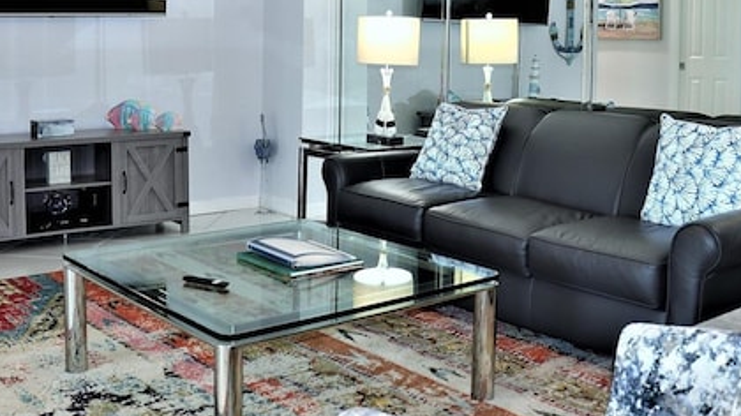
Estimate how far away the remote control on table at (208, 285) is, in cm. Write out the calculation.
Edges: (182, 280), (229, 288)
Real size ≈ 14.8 cm
Size in pixels = sqrt((229 - 182)^2 + (288 - 280)^2) = 48 px
Focal length ≈ 950 px
Distance = focal length * real size / size in pixels = 950 * 14.8 / 48 = 292.9 cm
